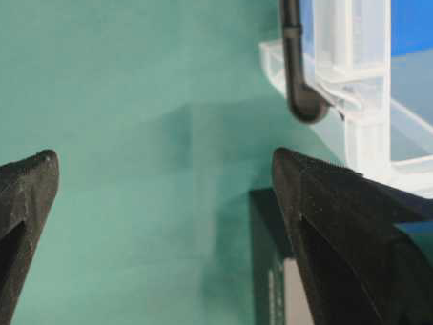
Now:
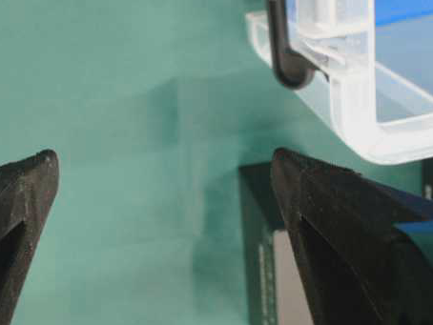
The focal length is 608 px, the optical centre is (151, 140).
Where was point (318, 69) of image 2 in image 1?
[332, 106]
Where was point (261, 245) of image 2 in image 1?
[271, 271]
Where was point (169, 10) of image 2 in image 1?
[184, 38]
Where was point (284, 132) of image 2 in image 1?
hidden
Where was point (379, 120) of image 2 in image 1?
[393, 159]
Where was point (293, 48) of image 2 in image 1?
[308, 83]
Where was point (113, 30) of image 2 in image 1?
[129, 56]
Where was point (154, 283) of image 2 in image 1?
[163, 303]
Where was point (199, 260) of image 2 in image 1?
[208, 281]
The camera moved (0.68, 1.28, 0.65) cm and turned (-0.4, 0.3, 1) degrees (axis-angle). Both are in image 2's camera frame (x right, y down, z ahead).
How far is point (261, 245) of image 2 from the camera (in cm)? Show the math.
In image 1: (271, 271)
Lens distortion: small
Without the rotation = (271, 271) rotated by (0.4, -0.3, -1) degrees = (270, 264)
Parallax in y = 264 - 245 = 19 px
Pixels from centre = 264 - 140 = 124 px
Depth = (focal length × move down - pixels from centre × move ahead) / parallax = (608 × 1.28 - 124 × 0.65) / 19 = (778.24 - 80.6) / 19 = 697.64 / 19 = 36.7 cm
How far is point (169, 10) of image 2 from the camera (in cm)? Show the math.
In image 1: (184, 38)
Lens distortion: small
Without the rotation = (184, 38) rotated by (0.4, -0.3, -1) degrees = (179, 33)
Parallax in y = 33 - 10 = 23 px
Pixels from centre = 33 - 140 = -107 px
Depth = (focal length × move down - pixels from centre × move ahead) / parallax = (608 × 1.28 - (-107) × 0.65) / 23 = (778.24 - (-69.55)) / 23 = 847.79 / 23 = 36.9 cm
